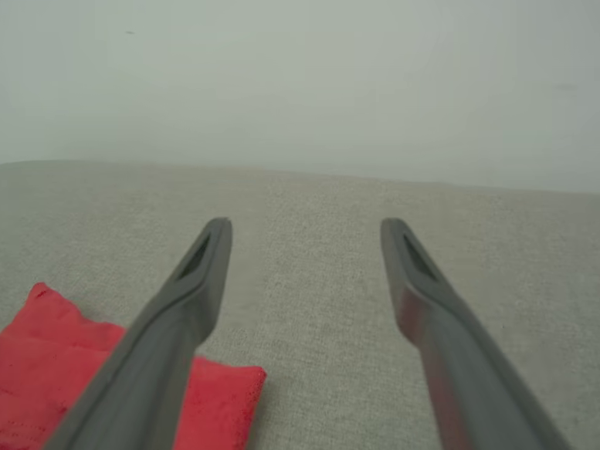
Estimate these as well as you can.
Q: Can the camera see the garment right now? Reply YES or NO.
A: YES
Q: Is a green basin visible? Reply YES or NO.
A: NO
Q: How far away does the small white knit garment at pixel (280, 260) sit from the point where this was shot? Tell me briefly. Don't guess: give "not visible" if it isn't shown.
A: not visible
